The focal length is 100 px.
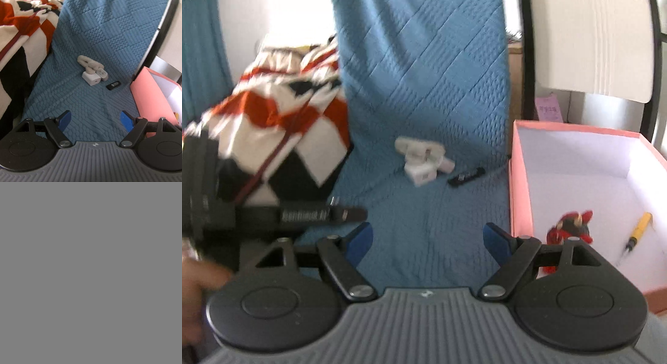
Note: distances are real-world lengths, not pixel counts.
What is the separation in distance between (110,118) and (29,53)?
0.958 feet

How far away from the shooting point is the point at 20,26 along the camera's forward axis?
172 mm

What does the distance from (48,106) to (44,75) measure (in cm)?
11.1

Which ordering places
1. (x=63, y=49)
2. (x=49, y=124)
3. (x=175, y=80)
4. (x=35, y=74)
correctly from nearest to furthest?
(x=49, y=124)
(x=35, y=74)
(x=63, y=49)
(x=175, y=80)

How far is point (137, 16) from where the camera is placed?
28.4 centimetres

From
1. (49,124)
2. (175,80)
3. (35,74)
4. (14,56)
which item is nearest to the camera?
(49,124)

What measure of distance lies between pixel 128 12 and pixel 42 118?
1.398 feet

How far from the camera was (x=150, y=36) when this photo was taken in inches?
12.57

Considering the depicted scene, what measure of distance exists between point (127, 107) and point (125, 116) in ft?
0.857

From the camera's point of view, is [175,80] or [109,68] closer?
[109,68]

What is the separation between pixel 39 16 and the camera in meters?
0.238

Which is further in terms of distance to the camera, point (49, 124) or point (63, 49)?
point (63, 49)

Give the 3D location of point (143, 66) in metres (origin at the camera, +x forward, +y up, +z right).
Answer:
(0.419, 0.105, 0.228)

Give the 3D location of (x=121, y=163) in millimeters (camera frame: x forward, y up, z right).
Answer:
(45, -38, 16)

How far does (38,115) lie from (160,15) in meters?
0.515

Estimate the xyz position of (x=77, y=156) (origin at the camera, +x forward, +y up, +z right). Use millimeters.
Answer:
(50, -37, -8)

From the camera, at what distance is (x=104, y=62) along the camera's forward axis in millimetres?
407

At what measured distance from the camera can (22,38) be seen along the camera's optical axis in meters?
0.188

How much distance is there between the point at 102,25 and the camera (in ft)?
1.046

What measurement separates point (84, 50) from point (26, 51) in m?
0.222

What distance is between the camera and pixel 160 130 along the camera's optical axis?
2.60 inches

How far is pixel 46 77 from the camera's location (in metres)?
0.315

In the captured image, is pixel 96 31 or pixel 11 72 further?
pixel 96 31
